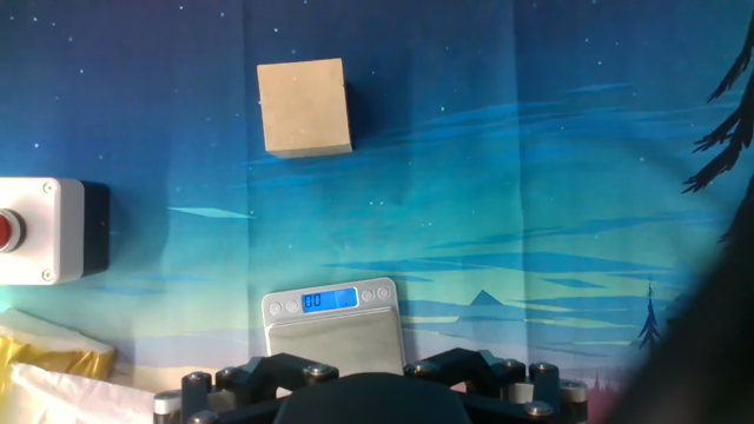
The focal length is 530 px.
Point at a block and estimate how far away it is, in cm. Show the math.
Location: (302, 86)
Edge pixels: (261, 113), (346, 104)
Apparent size = √((346 - 261)² + (113 - 104)²) = 85 px
Real size ≈ 5.9 cm
Depth = focal length × real size / apparent size = 530 × 5.9 / 85 = 36.8 cm
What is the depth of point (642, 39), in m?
0.433
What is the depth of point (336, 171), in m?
0.427
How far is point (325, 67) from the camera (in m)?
0.369
